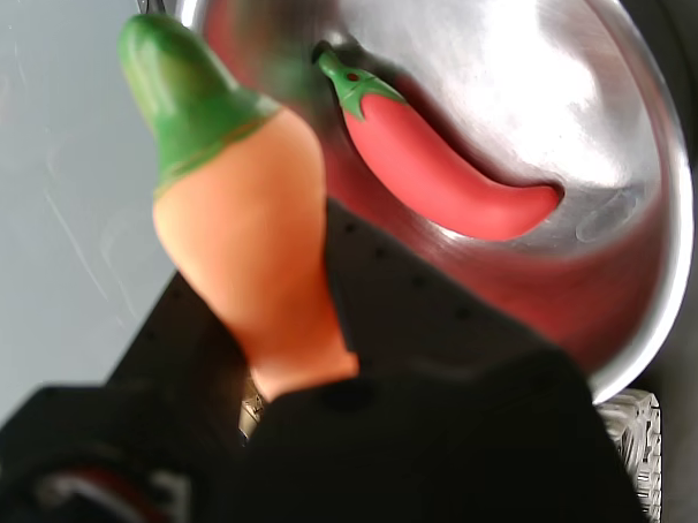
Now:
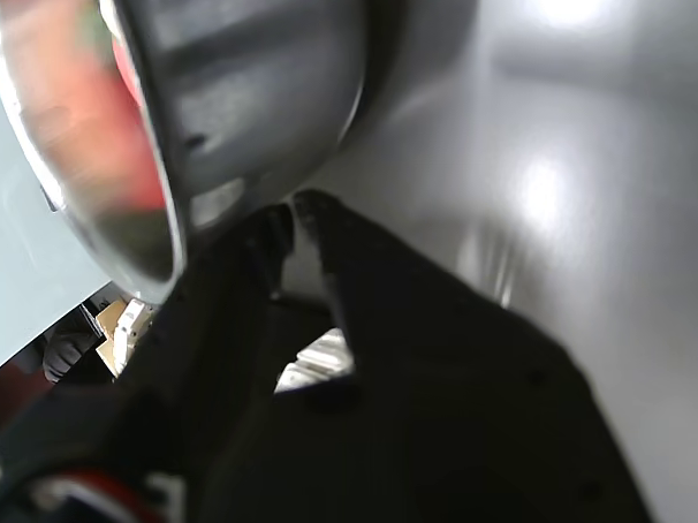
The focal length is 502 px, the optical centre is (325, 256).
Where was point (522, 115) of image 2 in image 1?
out of view
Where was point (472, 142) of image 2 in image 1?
out of view
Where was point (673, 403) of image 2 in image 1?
out of view
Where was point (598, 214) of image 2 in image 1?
out of view
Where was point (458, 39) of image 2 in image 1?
out of view
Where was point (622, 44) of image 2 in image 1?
out of view
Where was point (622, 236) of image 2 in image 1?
out of view
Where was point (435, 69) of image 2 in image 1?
out of view
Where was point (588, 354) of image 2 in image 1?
out of view
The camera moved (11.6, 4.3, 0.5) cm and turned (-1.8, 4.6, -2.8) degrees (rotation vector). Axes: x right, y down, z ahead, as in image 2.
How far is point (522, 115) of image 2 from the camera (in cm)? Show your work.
Same point in image 1: out of view, so can't triangulate
Depth by eye ~ 14.5 cm
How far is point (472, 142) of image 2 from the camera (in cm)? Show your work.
Same point in image 1: out of view, so can't triangulate
Depth by eye ~ 16.6 cm
